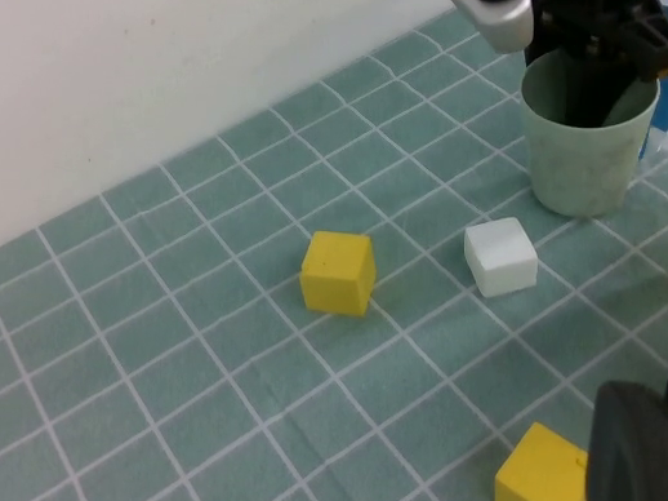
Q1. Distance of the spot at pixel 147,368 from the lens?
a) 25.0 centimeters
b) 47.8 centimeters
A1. b)

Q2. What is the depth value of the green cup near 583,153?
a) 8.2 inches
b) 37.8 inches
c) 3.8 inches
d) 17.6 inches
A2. d)

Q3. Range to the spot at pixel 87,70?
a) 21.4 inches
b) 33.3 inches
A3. a)

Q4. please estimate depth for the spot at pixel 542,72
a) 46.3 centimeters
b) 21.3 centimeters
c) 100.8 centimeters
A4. a)

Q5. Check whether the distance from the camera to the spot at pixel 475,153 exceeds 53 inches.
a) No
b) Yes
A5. a)

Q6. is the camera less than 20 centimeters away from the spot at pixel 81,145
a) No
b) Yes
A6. a)

